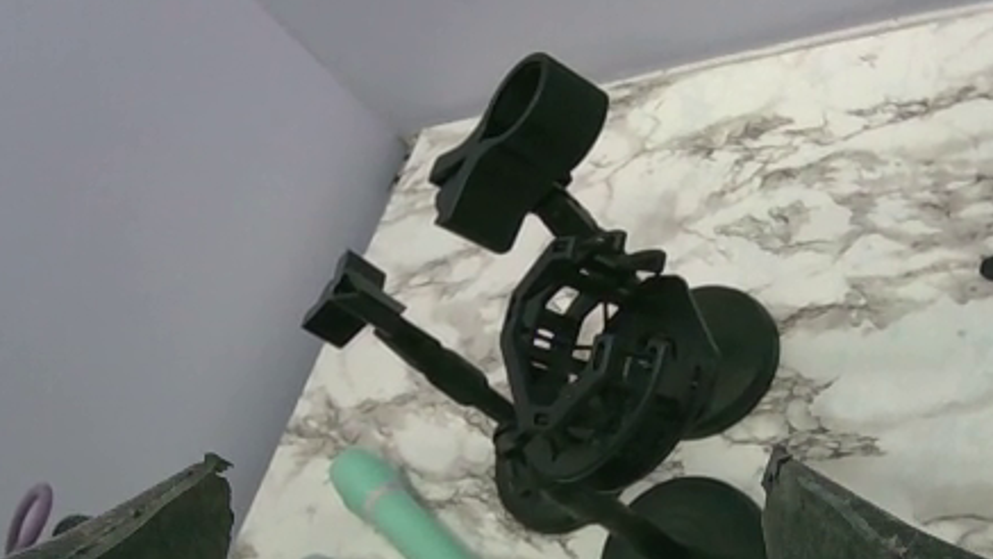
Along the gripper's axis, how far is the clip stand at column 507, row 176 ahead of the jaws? 27.2 centimetres
